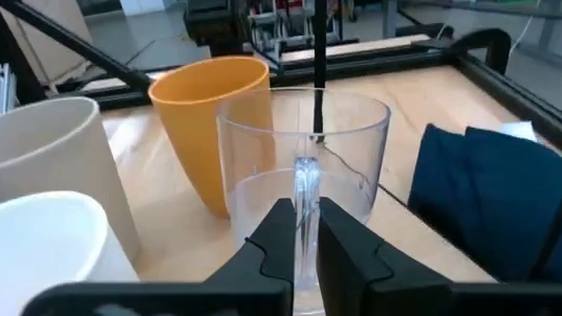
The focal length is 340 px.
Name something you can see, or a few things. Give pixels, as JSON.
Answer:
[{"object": "glass", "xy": [336, 189]}, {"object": "orange cup", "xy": [210, 121]}]

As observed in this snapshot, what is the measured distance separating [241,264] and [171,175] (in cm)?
35.6

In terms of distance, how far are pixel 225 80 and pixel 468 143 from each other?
197 millimetres

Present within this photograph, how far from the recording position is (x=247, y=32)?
55.9cm

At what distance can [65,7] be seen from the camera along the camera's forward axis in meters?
3.519

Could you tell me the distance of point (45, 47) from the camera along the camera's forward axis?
324.9cm

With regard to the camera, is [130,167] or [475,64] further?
[475,64]

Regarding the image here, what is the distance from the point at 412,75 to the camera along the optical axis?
1.756ft

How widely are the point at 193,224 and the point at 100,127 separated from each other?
104mm

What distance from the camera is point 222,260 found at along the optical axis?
0.224 metres

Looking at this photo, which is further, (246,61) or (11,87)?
(11,87)

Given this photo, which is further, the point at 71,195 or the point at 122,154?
the point at 122,154

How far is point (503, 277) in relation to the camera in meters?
0.191

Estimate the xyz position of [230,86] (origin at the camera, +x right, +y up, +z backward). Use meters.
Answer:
(-0.038, 0.053, -0.251)

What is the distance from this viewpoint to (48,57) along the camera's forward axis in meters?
3.280

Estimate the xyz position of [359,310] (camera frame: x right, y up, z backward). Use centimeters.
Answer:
(1.4, -2.8, -6.3)

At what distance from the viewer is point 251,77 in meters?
0.240

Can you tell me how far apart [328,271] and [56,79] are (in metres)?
4.095
